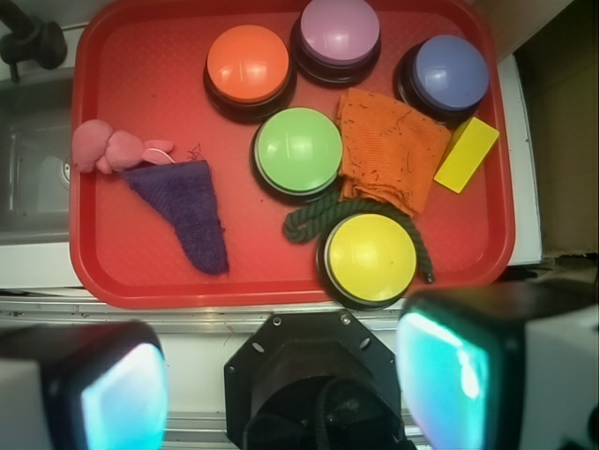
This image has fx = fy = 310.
1. Would a person carrying the pale lilac button seen at 339,31 over to the orange button seen at 248,63 have to move it toward the right or the left side of the photo?
(A) left
(B) right
A
2. Is the width of the yellow block seen at 468,155 under 0.02 m?
(A) Yes
(B) No
B
3. Quick one: in the image, is the pink plush toy down or up from the pale lilac button seen at 339,31?
(A) down
(B) up
A
4. Imagine someone sliding the dark purple knitted cloth seen at 185,211 over to the purple button seen at 452,74. Right or left, in the image?
(A) right
(B) left
A
